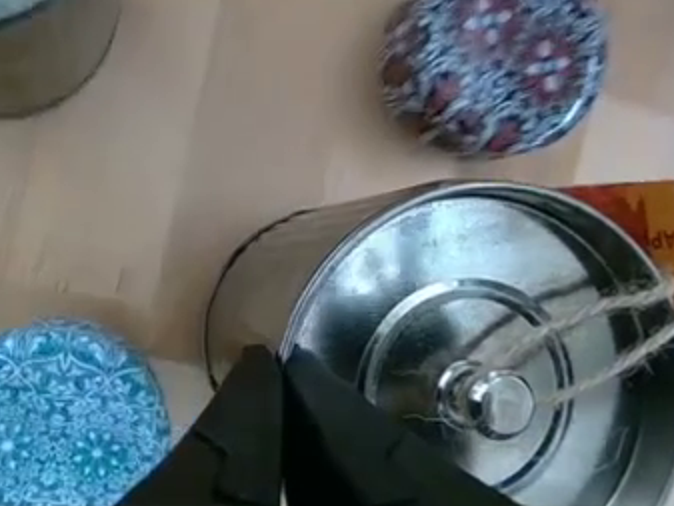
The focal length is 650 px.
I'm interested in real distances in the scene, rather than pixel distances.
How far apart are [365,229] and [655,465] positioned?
8.0cm

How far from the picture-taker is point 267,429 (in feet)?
0.24

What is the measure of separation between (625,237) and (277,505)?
0.327ft

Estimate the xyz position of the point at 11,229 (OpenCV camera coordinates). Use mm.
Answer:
(-98, -7, 182)

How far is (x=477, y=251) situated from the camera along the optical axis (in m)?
0.13

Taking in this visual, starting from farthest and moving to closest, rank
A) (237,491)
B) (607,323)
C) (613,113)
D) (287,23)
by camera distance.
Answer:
(613,113) → (287,23) → (607,323) → (237,491)

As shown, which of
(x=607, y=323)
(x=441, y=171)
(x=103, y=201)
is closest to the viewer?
(x=607, y=323)

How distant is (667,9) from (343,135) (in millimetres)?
137

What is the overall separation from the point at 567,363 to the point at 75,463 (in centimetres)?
11.7

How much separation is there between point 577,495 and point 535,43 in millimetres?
123

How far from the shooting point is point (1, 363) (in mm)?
150

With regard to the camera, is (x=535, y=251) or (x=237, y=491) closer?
(x=237, y=491)

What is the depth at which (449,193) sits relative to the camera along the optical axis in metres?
0.13

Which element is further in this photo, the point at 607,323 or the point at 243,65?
the point at 243,65

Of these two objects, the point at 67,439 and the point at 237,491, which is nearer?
the point at 237,491

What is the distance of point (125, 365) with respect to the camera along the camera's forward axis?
16.0 cm

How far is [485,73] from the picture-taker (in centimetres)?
19.3

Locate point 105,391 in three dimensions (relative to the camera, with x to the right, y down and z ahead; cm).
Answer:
(-5.9, 3.5, 15.8)

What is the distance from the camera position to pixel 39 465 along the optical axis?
0.15 meters

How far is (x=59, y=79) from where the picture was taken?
159mm

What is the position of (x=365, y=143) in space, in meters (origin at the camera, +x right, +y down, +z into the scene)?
(0.008, -0.037, 0.224)

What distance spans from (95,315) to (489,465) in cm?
12.3

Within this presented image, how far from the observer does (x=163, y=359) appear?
0.20 m
